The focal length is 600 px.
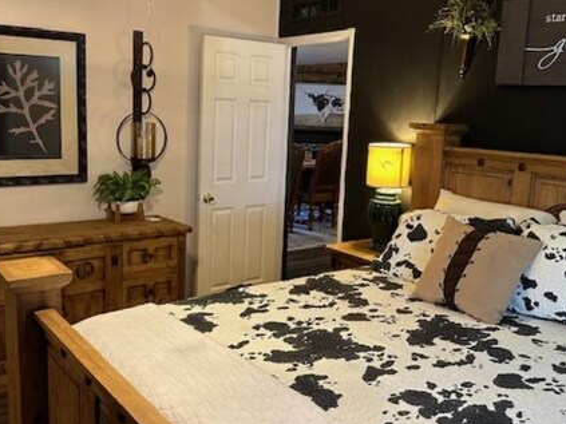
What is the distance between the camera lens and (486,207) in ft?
10.1

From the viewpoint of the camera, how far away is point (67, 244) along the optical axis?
10.9 feet

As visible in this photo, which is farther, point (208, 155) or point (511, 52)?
point (208, 155)

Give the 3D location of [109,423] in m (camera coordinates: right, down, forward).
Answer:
(-0.45, 0.55, 1.57)

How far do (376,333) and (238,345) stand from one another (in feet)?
1.72

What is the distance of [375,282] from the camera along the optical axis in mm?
2873

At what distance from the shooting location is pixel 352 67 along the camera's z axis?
406 cm

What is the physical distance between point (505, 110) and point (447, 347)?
1.68 meters

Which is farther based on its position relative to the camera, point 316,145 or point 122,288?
point 316,145

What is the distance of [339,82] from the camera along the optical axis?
8.97 metres

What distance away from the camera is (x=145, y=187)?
3845mm

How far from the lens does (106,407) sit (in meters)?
1.57

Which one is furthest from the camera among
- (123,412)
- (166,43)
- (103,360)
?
(166,43)

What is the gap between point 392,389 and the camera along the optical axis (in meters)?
1.79

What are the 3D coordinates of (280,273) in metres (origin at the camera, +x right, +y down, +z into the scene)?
(-0.02, 0.49, 4.87)

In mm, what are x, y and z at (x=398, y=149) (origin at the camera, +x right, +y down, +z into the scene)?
(676, -372, 3556)

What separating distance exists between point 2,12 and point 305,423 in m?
2.96

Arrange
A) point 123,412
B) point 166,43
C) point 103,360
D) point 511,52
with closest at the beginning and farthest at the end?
point 123,412, point 103,360, point 511,52, point 166,43

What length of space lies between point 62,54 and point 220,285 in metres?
1.96

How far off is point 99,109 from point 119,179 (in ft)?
1.54

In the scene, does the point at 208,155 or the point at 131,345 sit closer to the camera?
the point at 131,345

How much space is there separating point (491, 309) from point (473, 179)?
1.12 meters

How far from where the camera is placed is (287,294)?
264cm
